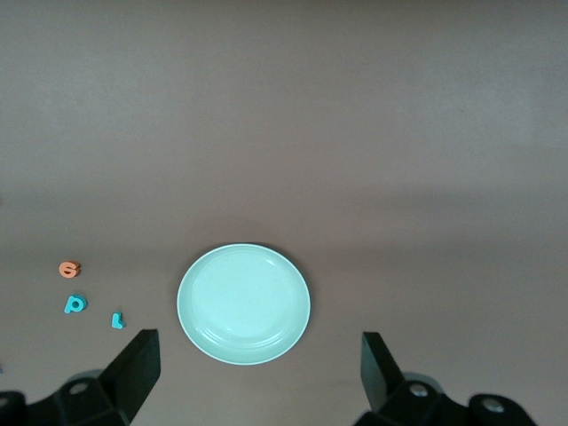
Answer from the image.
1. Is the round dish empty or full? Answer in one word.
Empty
2. is the spot at <251, 158> closer than 40 inches to the camera
Yes or no?
yes
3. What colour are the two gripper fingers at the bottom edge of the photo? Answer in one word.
Black
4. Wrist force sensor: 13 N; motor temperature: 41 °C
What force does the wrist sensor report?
It reports 13 N.
5. Find the distance between the spot at <59, 59> and the camera. I need it in inches.
Its depth is about 17.8 inches.
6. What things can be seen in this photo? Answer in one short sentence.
A turquoise plate, a few small letter-shaped pieces and two black gripper fingers are on or above a plain grey surface.
7. Judge whether the green plate at pixel <243, 304> lies more than 9.1 inches away from the camera. Yes or no?
yes
